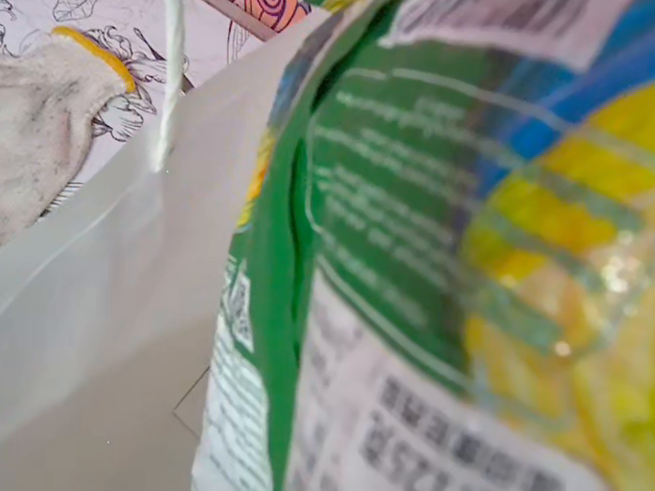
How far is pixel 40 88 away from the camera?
44.8 centimetres

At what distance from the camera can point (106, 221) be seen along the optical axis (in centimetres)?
14.8

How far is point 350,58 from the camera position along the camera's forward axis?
2.97 inches

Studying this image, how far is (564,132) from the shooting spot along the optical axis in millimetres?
55

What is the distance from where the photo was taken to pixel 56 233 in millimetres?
141

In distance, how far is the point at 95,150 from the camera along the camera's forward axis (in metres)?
0.447

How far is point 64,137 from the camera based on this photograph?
17.13 inches

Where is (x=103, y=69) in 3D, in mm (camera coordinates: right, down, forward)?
(-167, -125, 469)

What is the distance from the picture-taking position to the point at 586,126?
54 millimetres

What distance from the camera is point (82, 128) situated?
446 millimetres

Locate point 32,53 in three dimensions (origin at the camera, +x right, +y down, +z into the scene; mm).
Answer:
(-218, -134, 464)
